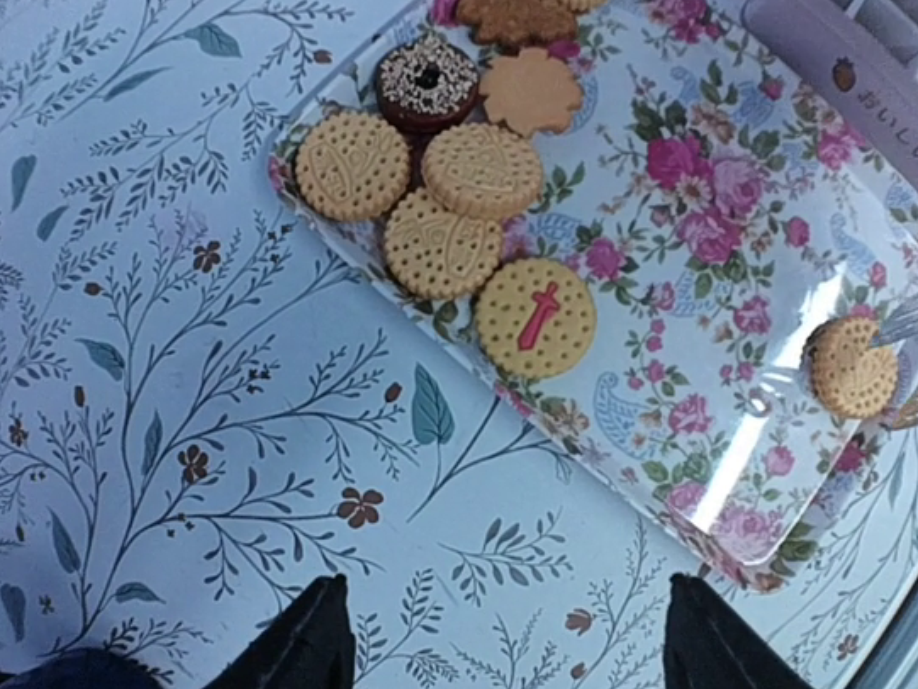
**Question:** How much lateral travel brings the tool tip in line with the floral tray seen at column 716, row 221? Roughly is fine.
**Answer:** Right: 93mm

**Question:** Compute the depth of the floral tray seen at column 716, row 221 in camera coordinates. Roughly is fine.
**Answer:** 247mm

